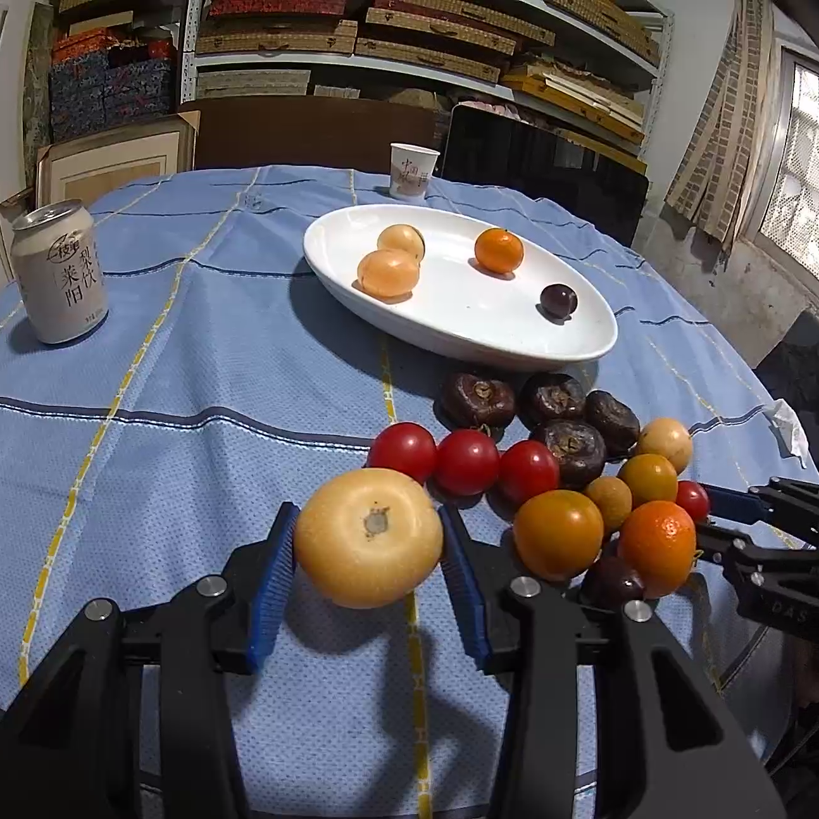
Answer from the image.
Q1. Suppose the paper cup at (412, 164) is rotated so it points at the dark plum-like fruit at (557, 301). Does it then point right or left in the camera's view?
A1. right

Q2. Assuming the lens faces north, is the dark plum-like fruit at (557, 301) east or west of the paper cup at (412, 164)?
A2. east

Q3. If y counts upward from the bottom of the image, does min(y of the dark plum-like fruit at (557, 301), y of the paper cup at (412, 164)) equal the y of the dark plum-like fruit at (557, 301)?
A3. yes

